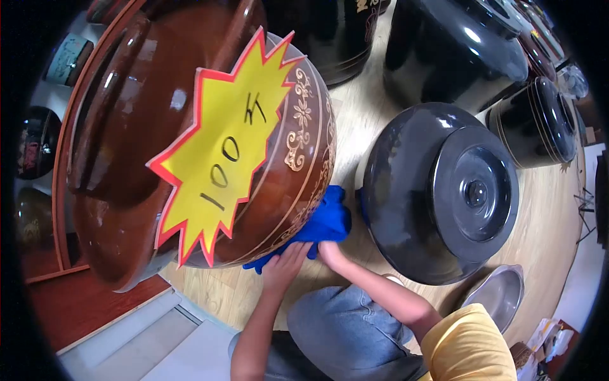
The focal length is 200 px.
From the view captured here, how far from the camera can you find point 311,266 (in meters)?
0.559

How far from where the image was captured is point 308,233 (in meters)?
0.330

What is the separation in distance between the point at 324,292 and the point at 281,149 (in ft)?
0.832

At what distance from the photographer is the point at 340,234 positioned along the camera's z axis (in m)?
0.350

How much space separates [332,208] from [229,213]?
0.775ft

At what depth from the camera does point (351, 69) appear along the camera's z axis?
1.542 feet

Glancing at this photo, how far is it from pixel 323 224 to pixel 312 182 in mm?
122

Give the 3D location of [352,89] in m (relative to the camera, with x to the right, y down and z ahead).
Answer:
(0.122, -0.345, 0.528)

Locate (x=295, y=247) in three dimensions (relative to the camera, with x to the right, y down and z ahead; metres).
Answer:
(-0.031, 0.083, 0.336)

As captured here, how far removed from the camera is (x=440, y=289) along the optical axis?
0.503m

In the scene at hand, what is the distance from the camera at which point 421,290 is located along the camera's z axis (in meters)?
0.518

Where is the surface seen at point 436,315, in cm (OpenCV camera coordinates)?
(22.3, 20.8, 25.5)

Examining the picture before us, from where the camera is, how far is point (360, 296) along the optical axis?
32.9cm

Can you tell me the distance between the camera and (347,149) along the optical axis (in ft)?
1.774

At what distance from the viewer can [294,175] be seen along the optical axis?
0.207 meters
